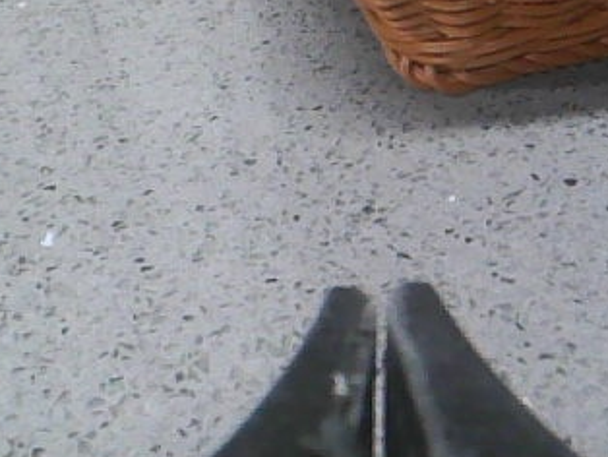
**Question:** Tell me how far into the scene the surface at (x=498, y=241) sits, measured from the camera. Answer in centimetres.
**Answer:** 19.6 cm

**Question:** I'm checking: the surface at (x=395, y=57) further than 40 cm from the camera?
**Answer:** no

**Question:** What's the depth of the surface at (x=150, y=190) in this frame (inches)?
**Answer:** 8.7 in

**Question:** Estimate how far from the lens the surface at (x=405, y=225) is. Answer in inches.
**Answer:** 8.0 in

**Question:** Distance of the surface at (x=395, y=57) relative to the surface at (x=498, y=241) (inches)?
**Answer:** 2.5 in

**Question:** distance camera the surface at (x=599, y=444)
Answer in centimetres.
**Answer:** 15.8 cm

